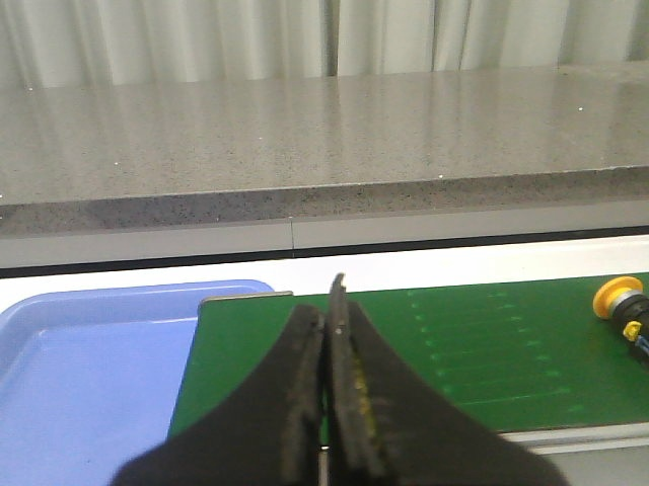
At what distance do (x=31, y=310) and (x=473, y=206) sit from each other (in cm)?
48.6

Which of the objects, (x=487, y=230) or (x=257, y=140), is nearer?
(x=487, y=230)

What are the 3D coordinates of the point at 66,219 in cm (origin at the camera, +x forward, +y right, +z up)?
(56.3, -29.1, 0.1)

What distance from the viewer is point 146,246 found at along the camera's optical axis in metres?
0.595

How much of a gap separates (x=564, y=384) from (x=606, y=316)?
0.085 meters

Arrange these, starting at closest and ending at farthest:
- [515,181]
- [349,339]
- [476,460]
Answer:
[476,460] < [349,339] < [515,181]

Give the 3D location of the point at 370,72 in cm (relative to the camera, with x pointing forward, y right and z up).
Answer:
(112.2, 10.2, 33.4)

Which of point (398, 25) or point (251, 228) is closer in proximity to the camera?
point (251, 228)

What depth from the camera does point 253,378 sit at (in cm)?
8.3

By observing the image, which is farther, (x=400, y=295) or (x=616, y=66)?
(x=616, y=66)

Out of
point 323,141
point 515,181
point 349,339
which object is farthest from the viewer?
point 323,141

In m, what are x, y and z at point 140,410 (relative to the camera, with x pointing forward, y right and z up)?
(0.403, -0.148, -0.153)

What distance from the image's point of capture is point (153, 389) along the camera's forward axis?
42.3 centimetres

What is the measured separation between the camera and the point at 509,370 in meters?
0.338

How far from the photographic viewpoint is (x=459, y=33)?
3.552ft

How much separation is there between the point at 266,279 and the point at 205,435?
508 mm

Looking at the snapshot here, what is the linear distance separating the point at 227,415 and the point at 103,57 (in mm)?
1173

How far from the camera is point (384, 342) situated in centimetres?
9.4

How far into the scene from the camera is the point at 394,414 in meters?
0.070

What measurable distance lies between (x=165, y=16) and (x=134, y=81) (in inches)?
6.28

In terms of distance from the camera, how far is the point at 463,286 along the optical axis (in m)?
0.427

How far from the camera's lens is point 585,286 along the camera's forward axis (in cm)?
42.2

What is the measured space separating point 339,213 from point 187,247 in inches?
7.41
